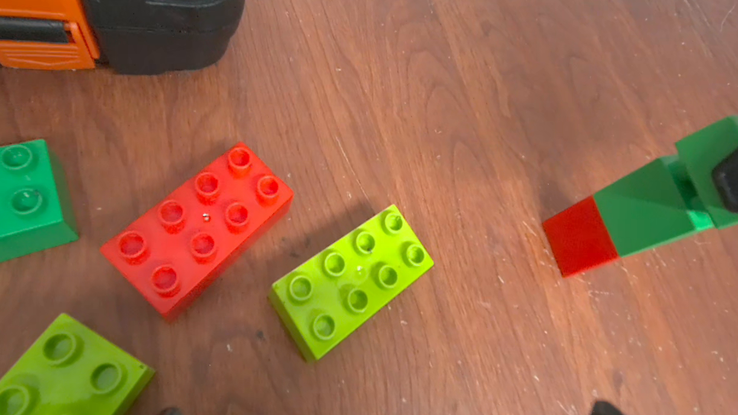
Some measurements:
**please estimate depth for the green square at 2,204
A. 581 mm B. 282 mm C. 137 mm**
C.

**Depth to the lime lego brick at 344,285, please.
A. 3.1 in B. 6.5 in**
B.

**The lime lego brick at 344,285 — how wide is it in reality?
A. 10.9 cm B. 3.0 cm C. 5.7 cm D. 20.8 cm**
B.

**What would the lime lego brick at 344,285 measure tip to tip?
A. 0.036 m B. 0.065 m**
B.

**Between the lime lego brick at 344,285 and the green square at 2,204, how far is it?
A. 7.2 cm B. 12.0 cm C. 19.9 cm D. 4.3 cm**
B.

